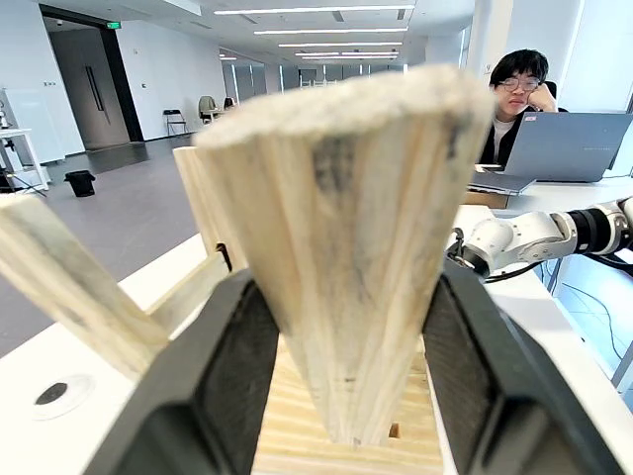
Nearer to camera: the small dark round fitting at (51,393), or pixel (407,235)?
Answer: Pixel (407,235).
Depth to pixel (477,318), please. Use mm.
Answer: ~62mm.
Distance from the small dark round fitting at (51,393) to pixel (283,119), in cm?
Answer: ~41.5cm.
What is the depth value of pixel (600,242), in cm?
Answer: ~37.4cm.
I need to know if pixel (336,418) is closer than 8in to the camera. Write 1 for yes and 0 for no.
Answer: 1
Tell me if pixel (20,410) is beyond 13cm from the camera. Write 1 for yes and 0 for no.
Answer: 1
